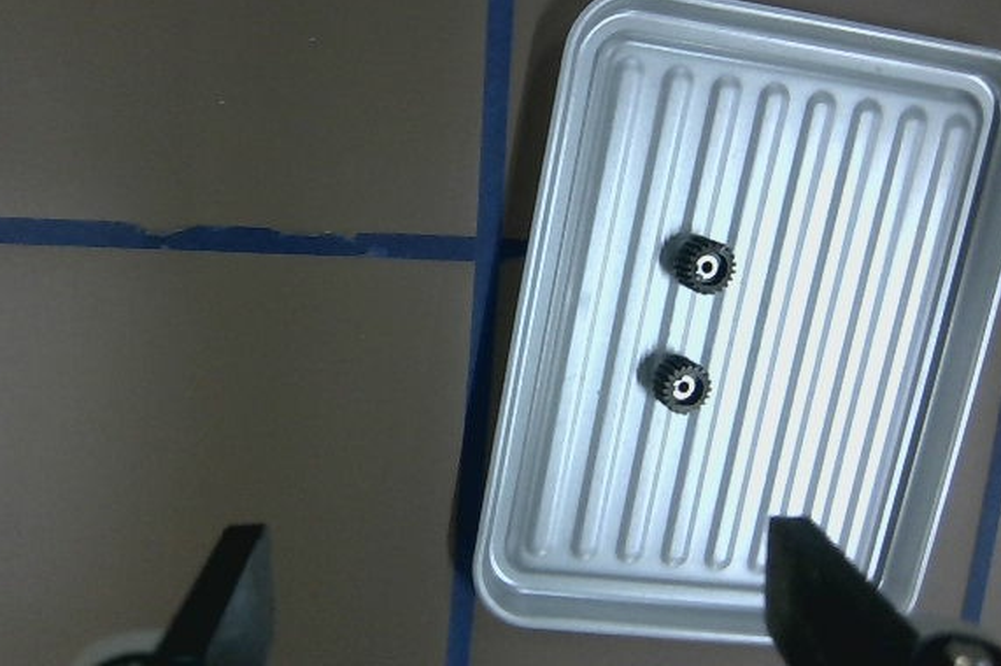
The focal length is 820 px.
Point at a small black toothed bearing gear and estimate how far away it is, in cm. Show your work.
Pixel: (684, 389)
Endpoints: (657, 373), (707, 398)
Apparent size = √((707 − 657)² + (398 − 373)²) = 56 px
Actual size ≈ 2.3 cm
Distance from the camera = focal length × actual size ÷ apparent size = 820 × 2.3 ÷ 56 = 33.7 cm
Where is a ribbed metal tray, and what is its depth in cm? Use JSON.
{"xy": [828, 148], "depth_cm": 32.7}
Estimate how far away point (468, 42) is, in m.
0.306
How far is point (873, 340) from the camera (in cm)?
34.4
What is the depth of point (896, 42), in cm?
31.9
